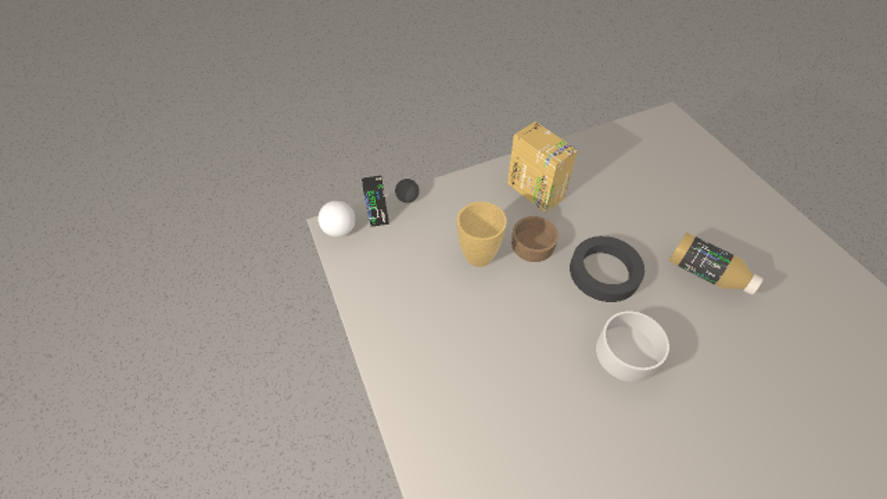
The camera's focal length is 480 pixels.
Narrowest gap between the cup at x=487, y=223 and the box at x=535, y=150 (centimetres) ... 11.2
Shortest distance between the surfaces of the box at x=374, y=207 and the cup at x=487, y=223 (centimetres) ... 13.0
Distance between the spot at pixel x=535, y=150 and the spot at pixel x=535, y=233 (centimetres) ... 13.9
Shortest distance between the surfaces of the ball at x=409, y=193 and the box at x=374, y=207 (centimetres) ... 2.4
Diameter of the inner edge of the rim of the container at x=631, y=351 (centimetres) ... 8.1
